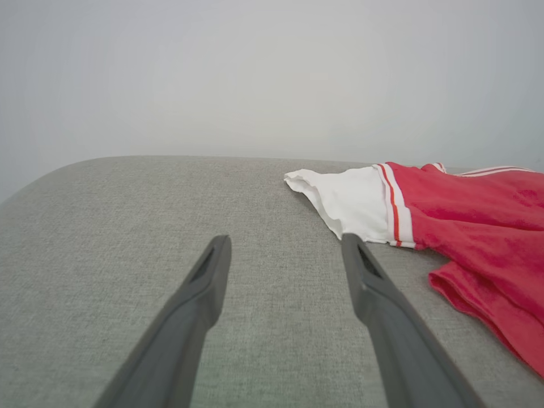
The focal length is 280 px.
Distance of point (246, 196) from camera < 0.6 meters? Yes.
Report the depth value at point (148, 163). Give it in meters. Approx. 0.368 meters.
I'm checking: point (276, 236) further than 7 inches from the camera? Yes.
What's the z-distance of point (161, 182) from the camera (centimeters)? Approx. 32.6 centimeters.
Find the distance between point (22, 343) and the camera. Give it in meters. Approx. 0.178 meters.
